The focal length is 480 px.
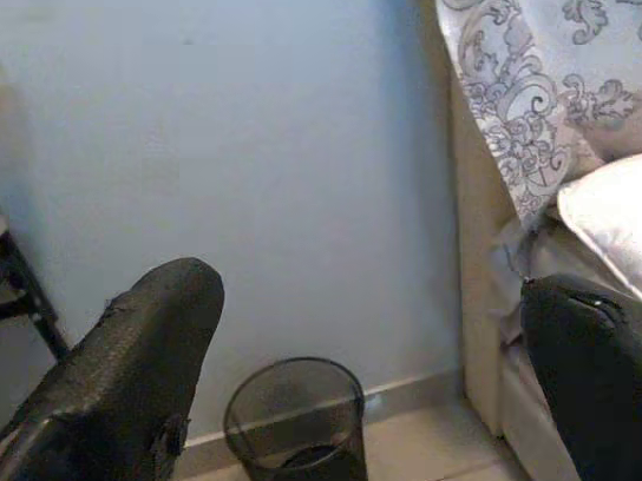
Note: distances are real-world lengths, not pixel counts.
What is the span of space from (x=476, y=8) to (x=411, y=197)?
1.086ft

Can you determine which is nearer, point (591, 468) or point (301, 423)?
point (591, 468)

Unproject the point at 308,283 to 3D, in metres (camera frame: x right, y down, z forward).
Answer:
(-0.021, 0.077, 0.858)

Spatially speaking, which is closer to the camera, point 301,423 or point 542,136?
point 542,136

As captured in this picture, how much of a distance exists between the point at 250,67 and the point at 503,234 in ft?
1.43

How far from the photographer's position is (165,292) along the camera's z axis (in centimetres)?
8.0

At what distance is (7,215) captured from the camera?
0.74 meters

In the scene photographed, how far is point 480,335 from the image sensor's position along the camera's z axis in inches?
34.52

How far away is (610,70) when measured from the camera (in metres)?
0.62

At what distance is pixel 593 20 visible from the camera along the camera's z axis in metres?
0.61

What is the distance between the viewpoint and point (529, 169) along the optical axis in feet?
1.94

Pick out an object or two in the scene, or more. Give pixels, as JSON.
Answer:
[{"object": "black wastebasket", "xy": [296, 441]}]

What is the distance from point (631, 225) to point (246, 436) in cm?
77.1

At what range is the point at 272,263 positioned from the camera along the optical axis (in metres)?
0.83

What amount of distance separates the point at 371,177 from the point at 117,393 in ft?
2.51

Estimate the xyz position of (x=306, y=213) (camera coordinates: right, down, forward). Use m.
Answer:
(-0.024, -0.044, 0.813)

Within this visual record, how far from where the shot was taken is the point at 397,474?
93.2 centimetres

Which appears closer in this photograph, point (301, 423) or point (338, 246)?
point (338, 246)
